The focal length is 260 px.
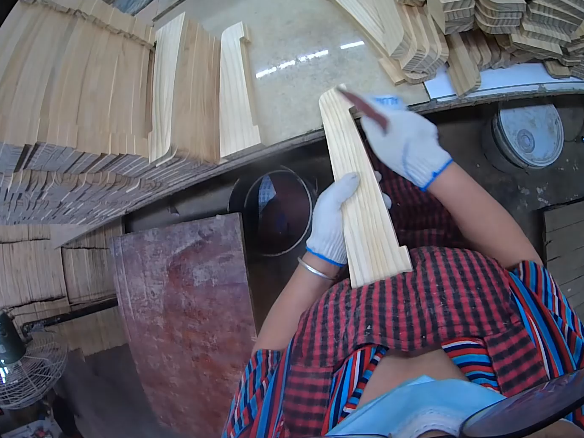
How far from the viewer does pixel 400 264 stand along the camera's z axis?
28.8 centimetres

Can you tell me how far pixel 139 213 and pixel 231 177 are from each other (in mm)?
694

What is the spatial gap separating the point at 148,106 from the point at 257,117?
0.645 ft

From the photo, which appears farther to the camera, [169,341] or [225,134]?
[169,341]

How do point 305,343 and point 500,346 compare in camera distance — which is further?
point 305,343

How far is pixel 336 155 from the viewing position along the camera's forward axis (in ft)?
1.172

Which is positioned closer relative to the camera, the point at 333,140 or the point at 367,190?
the point at 367,190

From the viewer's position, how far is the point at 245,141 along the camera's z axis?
417mm

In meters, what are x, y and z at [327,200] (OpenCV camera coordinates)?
(0.045, -0.024, 0.331)

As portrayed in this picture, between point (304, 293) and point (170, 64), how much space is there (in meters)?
0.424

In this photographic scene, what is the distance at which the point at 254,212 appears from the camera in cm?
100.0

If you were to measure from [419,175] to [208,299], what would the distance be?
643 mm

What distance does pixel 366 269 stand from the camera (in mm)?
310

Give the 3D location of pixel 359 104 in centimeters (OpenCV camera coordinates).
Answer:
(8.6, -14.6, 30.3)

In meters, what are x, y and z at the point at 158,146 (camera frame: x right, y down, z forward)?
(-0.203, -0.110, 0.348)

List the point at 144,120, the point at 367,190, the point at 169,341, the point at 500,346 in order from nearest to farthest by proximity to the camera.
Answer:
the point at 500,346
the point at 367,190
the point at 144,120
the point at 169,341

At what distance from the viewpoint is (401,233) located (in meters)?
0.386

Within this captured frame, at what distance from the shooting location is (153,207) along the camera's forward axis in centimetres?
134.6

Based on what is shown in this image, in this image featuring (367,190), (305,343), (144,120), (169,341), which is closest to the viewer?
(305,343)

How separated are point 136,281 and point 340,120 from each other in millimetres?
876

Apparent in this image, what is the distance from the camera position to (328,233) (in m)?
0.332

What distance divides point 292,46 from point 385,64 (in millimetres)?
183

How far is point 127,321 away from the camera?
2.807 feet
